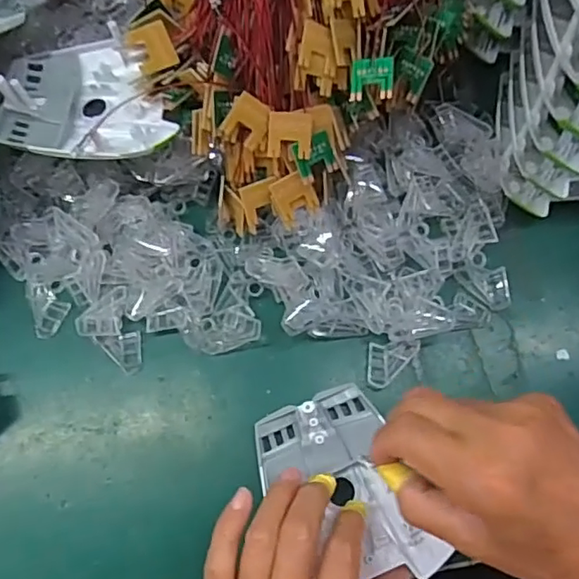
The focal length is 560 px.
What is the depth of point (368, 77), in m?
0.33
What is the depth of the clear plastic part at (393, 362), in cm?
35.2
